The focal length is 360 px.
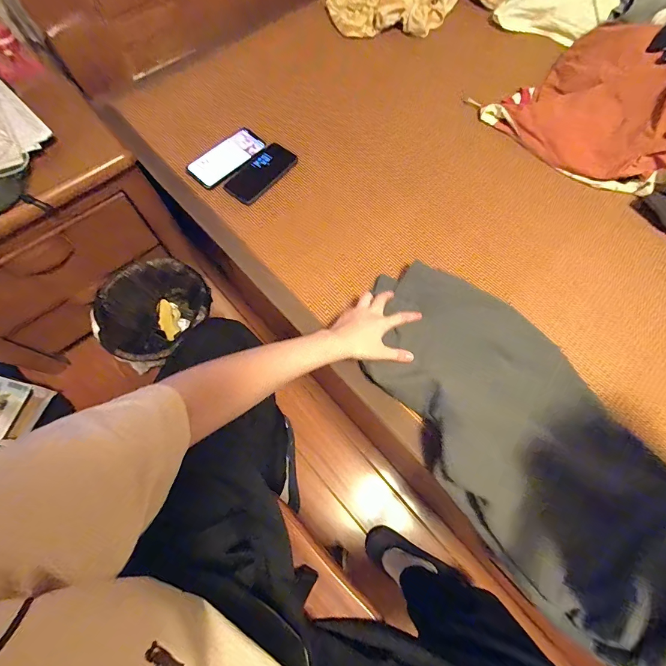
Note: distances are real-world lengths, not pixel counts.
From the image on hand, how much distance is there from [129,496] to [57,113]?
75.8 centimetres

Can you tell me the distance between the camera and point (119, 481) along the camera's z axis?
24.5cm

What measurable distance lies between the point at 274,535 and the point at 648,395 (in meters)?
0.647

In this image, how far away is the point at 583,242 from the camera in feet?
2.296

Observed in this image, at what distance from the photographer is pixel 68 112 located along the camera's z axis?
0.652 metres

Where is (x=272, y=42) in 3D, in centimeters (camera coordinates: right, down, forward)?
(-16.6, -79.4, 97.0)

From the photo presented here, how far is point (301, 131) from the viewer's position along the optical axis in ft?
2.625

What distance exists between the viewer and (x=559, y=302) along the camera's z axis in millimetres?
654

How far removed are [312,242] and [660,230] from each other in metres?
0.692

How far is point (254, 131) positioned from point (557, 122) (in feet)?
2.066

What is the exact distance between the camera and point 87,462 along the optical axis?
230 millimetres

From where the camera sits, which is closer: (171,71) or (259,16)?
(171,71)

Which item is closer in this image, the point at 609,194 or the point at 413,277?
the point at 413,277

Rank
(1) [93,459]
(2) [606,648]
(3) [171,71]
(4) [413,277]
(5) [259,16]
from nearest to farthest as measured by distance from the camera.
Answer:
(1) [93,459]
(2) [606,648]
(4) [413,277]
(3) [171,71]
(5) [259,16]

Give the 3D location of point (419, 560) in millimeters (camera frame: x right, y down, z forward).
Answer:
(206, 544, 849)

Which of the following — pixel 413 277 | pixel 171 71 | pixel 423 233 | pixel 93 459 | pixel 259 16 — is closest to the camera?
pixel 93 459

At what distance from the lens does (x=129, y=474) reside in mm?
251

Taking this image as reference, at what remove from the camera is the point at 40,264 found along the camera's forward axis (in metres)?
0.720

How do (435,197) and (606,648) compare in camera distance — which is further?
(435,197)

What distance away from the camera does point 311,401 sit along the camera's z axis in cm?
96.9

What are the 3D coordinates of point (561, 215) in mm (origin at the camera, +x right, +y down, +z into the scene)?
(463, -239, 720)

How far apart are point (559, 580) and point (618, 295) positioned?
49.4 cm

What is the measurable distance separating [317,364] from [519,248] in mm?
495
